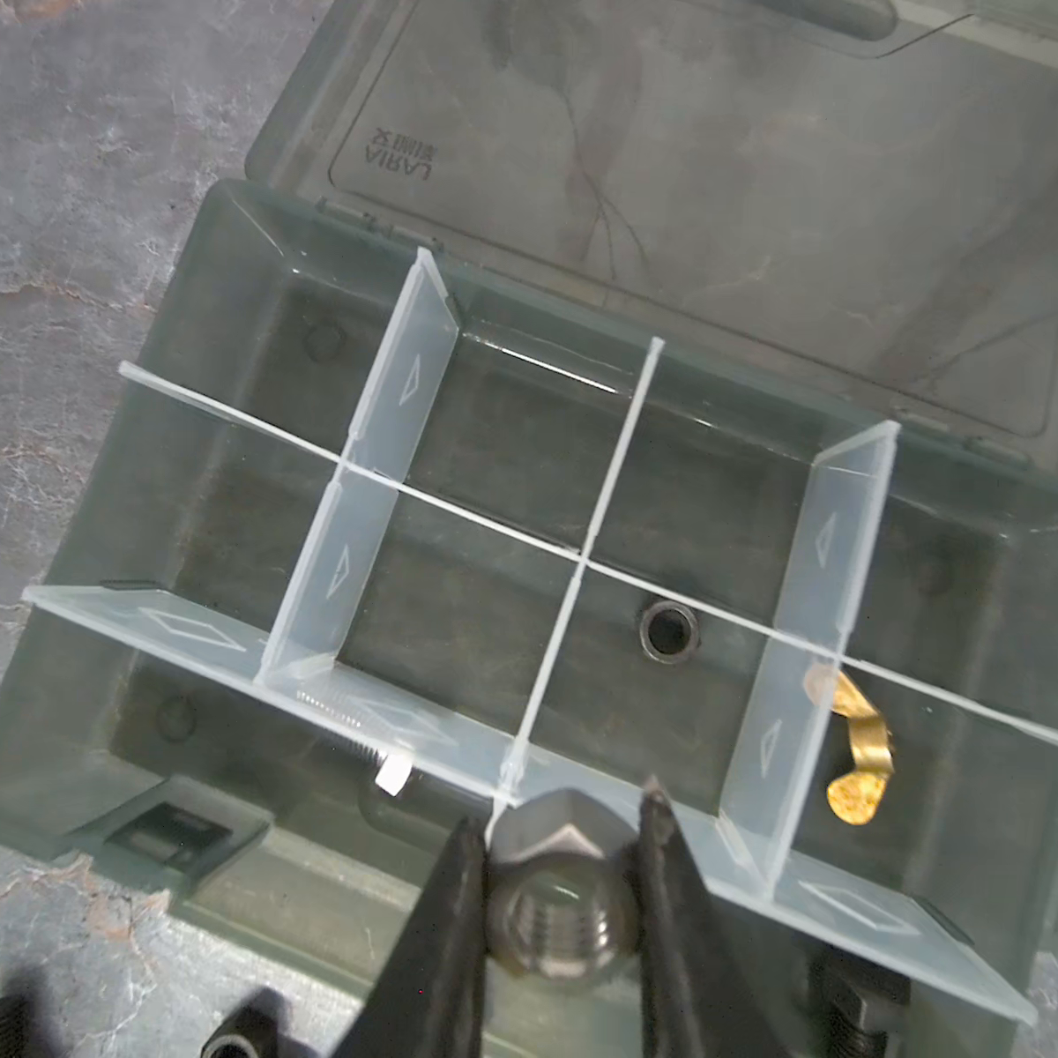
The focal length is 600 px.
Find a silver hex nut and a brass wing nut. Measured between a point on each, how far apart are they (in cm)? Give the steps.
Silver hex nut: at (556, 903), depth ≈ 8.3 cm
Brass wing nut: at (853, 800), depth ≈ 20.0 cm
Offset in the image plane ≈ 10.9 cm
Depth offset = 20.0 − 8.3 = 11.7 cm
Total distance = √(offset in the image plane² + depth offset²) = √(10.9² + 11.7²) = 16.0 cm
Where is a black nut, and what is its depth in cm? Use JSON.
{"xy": [668, 631], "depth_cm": 21.1}
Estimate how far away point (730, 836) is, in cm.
18.6
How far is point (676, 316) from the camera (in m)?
0.229
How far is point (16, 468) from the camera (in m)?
0.233
